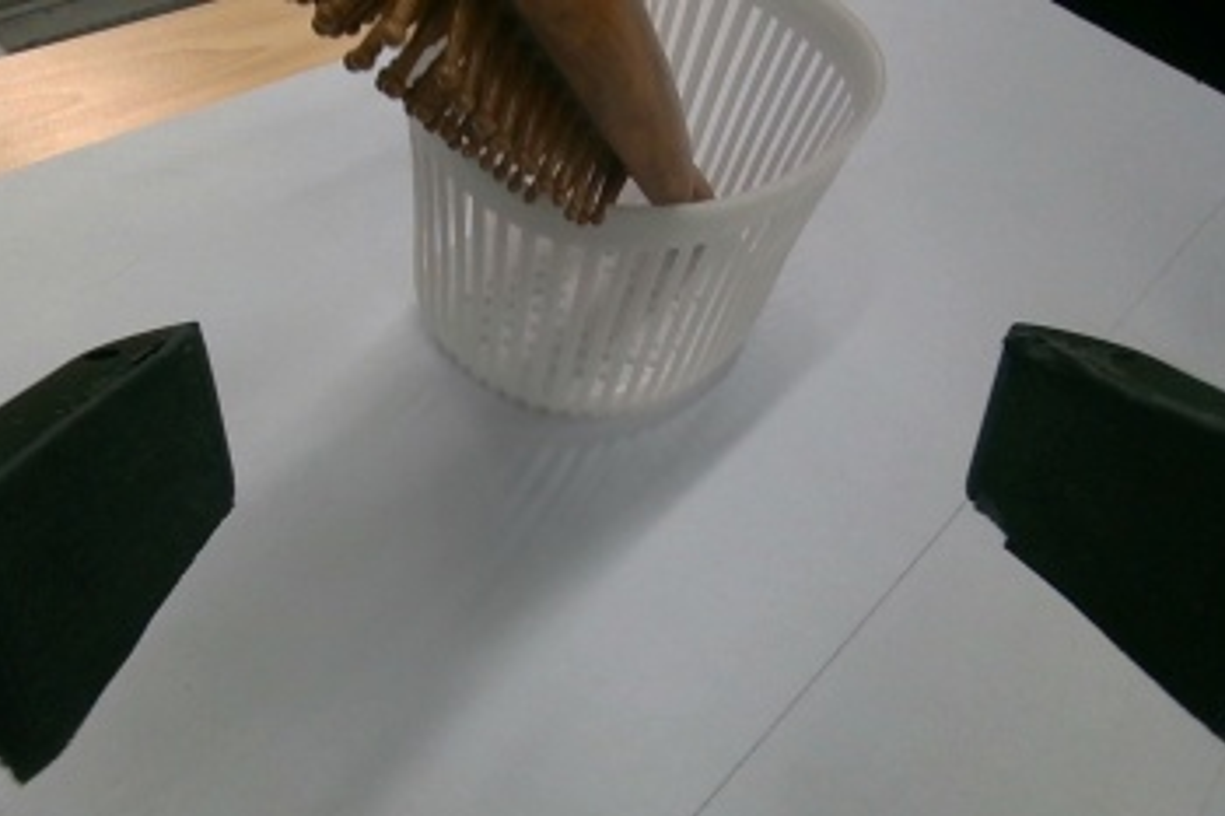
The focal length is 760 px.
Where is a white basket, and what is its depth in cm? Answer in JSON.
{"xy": [589, 316], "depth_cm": 19.9}
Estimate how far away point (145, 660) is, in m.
0.185
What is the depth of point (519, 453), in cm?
23.5
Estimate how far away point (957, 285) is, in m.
0.307
